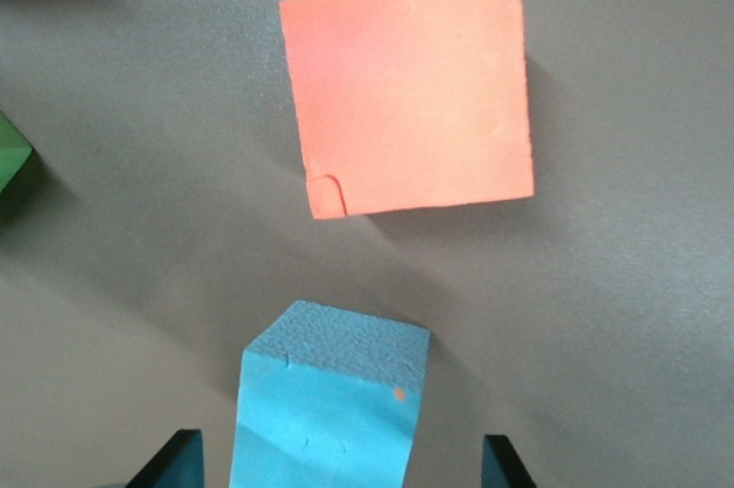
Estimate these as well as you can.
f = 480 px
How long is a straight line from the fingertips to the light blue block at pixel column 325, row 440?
Close to 17 mm.
